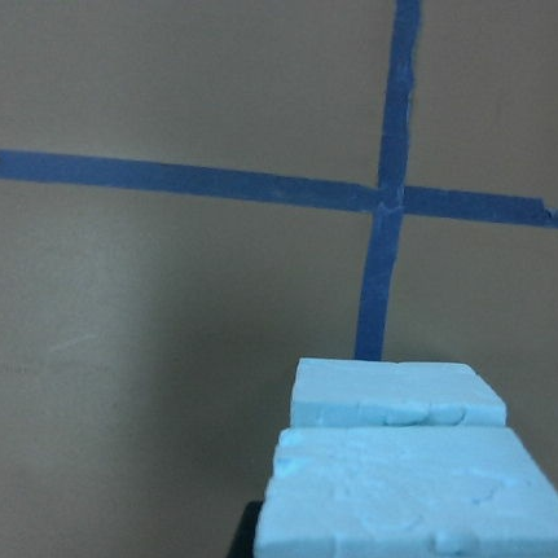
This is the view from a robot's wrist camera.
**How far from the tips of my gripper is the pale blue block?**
Roughly 2.0 inches.

